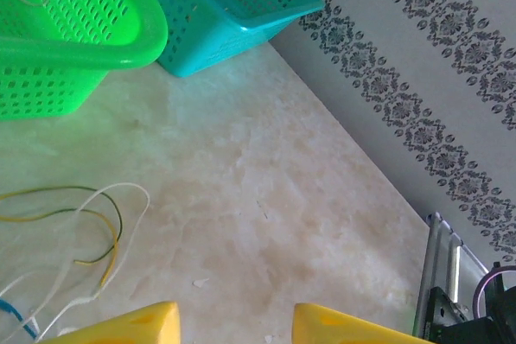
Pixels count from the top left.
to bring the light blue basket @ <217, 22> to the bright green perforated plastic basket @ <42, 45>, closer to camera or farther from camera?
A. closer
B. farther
A
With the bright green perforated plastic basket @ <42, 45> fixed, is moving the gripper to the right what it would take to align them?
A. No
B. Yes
A
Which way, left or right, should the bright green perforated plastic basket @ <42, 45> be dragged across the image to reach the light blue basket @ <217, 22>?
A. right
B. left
A
